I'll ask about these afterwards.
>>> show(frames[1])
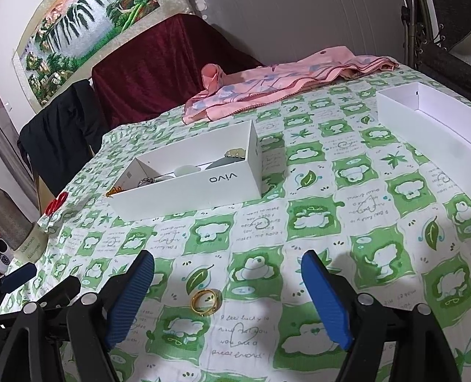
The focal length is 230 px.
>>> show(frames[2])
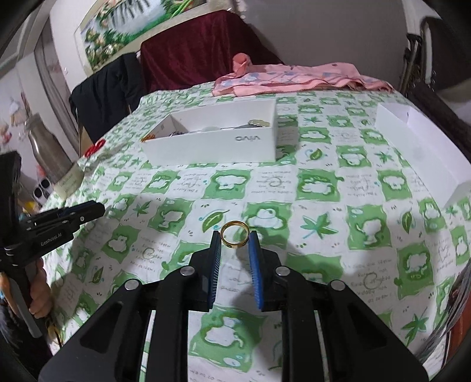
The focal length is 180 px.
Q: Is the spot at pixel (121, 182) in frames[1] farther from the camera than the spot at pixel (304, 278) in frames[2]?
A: yes
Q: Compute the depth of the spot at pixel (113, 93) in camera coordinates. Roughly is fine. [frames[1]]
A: approx. 66 centimeters
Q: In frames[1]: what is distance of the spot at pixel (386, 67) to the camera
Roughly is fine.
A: approx. 39 centimeters
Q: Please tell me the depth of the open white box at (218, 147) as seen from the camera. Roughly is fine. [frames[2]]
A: approx. 21 centimeters
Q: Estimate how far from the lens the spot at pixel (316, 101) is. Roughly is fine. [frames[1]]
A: approx. 35 centimeters
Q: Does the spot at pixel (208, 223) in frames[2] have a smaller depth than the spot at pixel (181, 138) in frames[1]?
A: yes
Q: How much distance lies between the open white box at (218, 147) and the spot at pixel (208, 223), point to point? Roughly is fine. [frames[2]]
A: approx. 9 centimeters
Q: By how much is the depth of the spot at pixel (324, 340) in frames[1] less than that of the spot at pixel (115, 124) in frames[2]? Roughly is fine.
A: 69 centimeters
